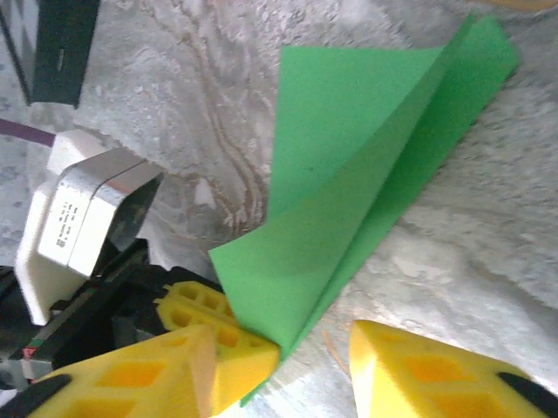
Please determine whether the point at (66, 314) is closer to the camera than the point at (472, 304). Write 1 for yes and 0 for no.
0

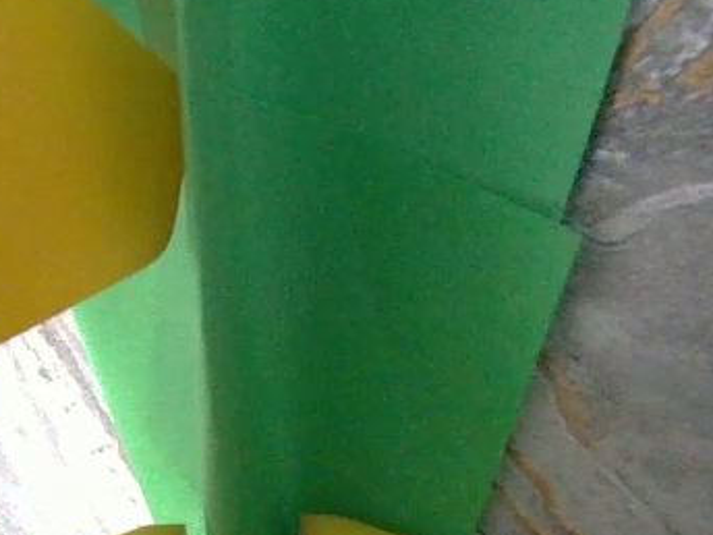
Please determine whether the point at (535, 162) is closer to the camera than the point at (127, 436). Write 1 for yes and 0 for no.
1

